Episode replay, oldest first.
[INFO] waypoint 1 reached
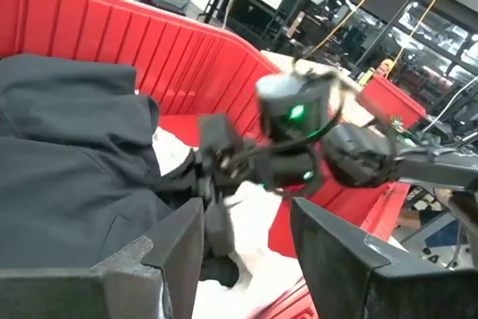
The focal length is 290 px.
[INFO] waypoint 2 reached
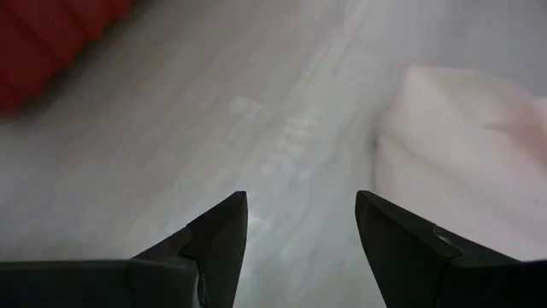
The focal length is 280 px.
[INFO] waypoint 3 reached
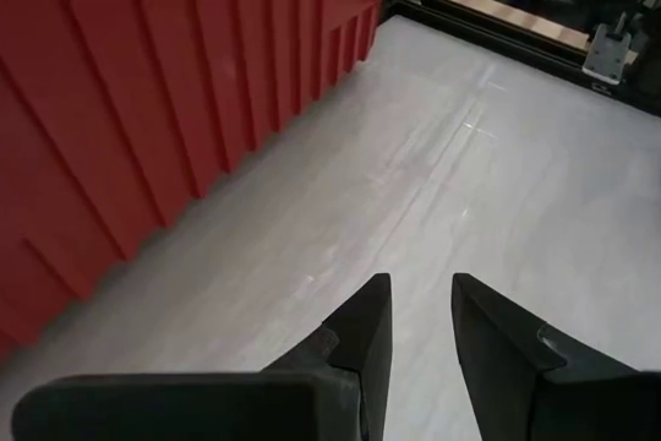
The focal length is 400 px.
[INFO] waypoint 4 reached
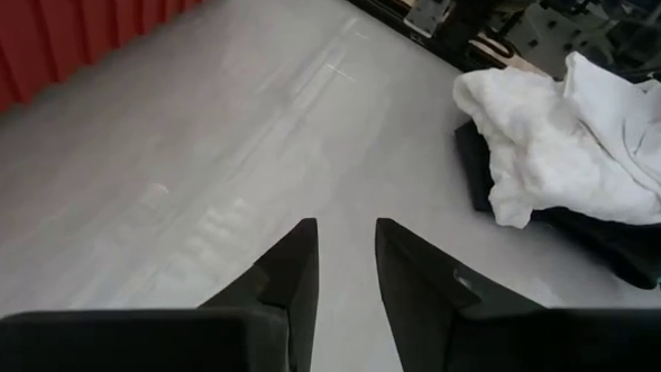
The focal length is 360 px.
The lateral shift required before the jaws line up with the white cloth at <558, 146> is 9.2 inches right.
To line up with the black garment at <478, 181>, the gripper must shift right.
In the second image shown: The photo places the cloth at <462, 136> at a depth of 9.0 inches.
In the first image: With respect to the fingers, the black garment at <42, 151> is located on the left.
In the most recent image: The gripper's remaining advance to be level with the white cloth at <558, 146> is 9.9 inches.
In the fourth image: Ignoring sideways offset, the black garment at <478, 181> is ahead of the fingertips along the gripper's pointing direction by 11.5 inches.
